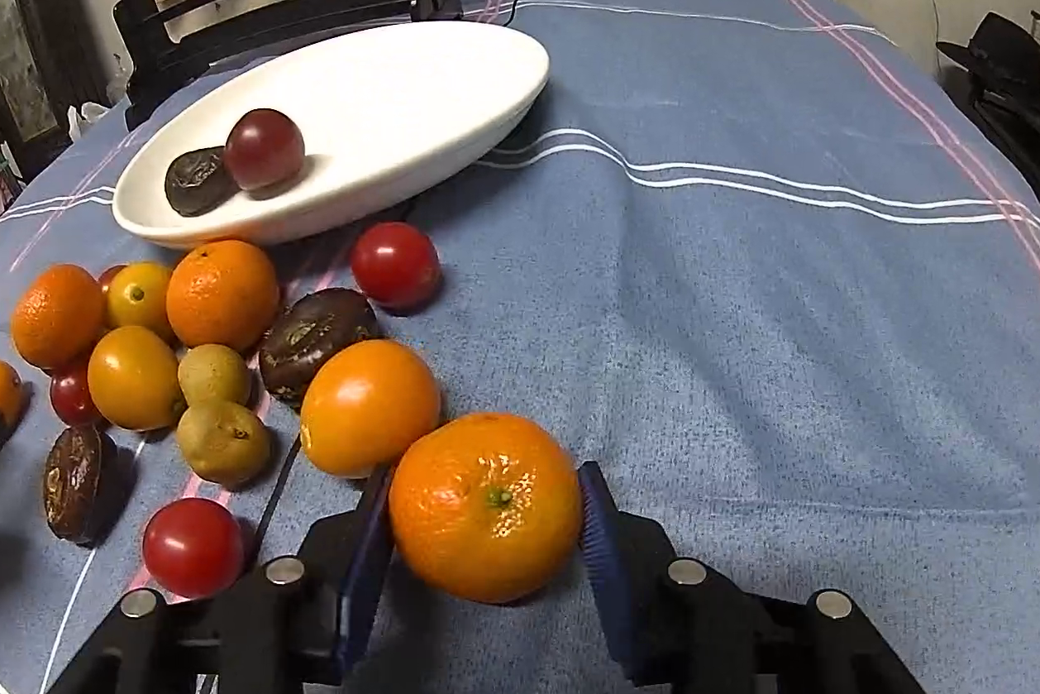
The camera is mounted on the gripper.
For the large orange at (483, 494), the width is 4 cm.
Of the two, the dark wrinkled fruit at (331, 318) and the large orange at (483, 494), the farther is the dark wrinkled fruit.
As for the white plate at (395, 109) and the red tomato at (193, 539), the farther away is the white plate.
